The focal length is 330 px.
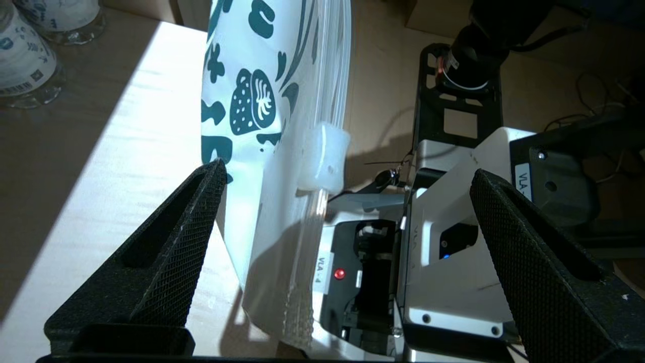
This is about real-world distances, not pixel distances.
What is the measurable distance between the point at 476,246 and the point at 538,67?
5.406 ft

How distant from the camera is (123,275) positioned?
0.247 ft

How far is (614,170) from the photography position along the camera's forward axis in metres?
1.401

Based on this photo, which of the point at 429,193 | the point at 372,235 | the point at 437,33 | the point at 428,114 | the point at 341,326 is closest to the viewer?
the point at 429,193

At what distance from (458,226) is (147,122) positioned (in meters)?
0.430

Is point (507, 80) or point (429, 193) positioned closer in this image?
point (429, 193)

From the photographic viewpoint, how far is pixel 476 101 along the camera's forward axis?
0.576 m

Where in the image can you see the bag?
(272, 152)

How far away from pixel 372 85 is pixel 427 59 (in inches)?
29.07

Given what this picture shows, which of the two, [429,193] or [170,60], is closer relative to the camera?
[170,60]

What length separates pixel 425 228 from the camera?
43.9 centimetres

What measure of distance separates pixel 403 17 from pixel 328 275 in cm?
124.3

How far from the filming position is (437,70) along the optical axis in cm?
57.7

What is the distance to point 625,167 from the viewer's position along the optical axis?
55.09 inches

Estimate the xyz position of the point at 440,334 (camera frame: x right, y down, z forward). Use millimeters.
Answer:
(154, 193, 426)

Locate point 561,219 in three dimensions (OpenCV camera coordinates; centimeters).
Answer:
(17.0, 2.4, 23.2)

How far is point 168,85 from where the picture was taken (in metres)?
0.343

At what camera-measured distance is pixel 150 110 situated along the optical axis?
12.98 inches
